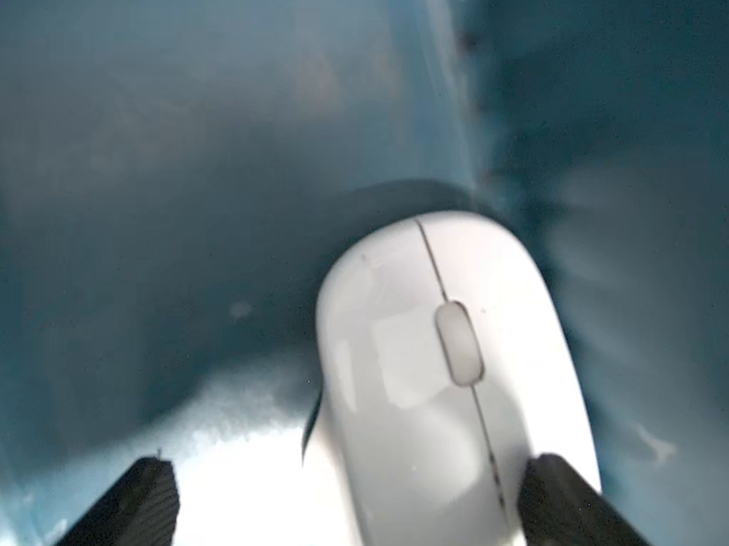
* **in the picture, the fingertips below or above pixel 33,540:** above
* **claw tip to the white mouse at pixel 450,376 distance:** 2.9 centimeters
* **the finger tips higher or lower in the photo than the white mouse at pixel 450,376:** lower
